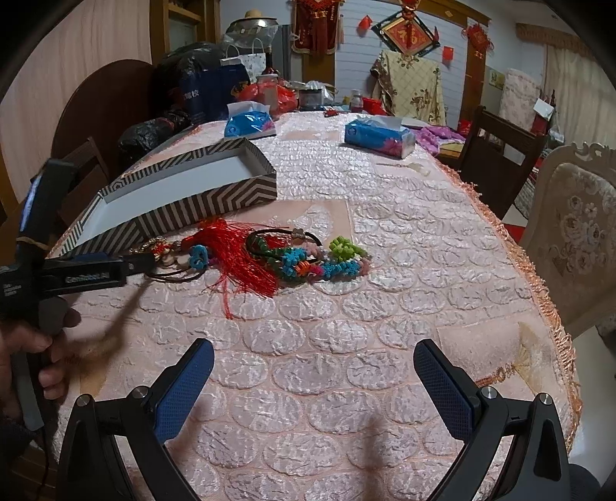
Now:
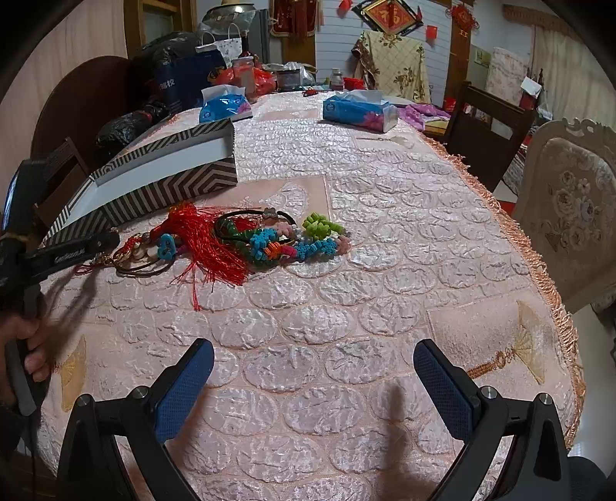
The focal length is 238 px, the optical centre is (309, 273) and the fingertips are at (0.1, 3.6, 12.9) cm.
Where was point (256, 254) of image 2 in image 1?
[287, 270]
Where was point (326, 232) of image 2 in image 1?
[350, 254]
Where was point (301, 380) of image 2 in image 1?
[325, 385]
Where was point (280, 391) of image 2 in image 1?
[306, 394]
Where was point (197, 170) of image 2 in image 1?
[241, 184]
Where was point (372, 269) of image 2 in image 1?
[389, 290]
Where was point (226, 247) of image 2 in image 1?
[258, 262]
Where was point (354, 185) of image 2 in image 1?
[374, 211]
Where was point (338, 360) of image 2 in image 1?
[358, 369]
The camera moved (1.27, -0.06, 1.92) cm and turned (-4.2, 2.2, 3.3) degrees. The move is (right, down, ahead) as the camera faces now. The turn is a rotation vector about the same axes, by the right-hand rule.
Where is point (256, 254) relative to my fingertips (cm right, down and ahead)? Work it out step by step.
Match in image 1: (287, 270)
Lens distortion: small
Corrected for the turn = (287, 270) rotated by (4.2, -2.2, -3.3) degrees = (277, 254)
Disparity in x = 277 − 256 = 21 px
Pixels from centre = 277 − 309 = -32 px
Depth = (focal length × move right − pixels from centre × move ahead) / disparity = (238 × 1.27 − (-32) × 1.92) / 21 = (302.26 − (-61.44)) / 21 = 363.7 / 21 = 17.3 cm
Right of the camera = (x − centre x) × depth / focal length = (256 − 309) × 17.3 / 238 = -3.9 cm
Down from the camera = (y − centre y) × depth / focal length = (254 − 273) × 17.3 / 238 = -1.4 cm
Offset = (right, down, depth) − fingertips = (-3.9, -1.4, 17.3) − (0.1, 3.6, 12.9) = (-4.0, -5.0, 4.4) cm
Would closing now pinch that exact spot? no
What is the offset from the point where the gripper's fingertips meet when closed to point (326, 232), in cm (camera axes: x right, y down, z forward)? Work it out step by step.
Match in image 1: (350, 254)
Lens distortion: small
Corrected for the turn = (350, 254) rotated by (4.2, -2.2, -3.3) degrees = (339, 234)
Disparity in x = 339 − 326 = 13 px
Pixels from centre = 339 − 309 = 30 px
Depth = (focal length × move right − pixels from centre × move ahead) / disparity = (238 × 1.27 − 30 × 1.92) / 13 = (302.26 − 57.6) / 13 = 244.66 / 13 = 18.8 cm
Right of the camera = (x − centre x) × depth / focal length = (326 − 309) × 18.8 / 238 = 1.3 cm
Down from the camera = (y − centre y) × depth / focal length = (232 − 273) × 18.8 / 238 = -3.2 cm
Offset = (right, down, depth) − fingertips = (1.3, -3.2, 18.8) − (0.1, 3.6, 12.9) = (1.2, -6.8, 5.9) cm
Would closing now pinch that exact spot? no
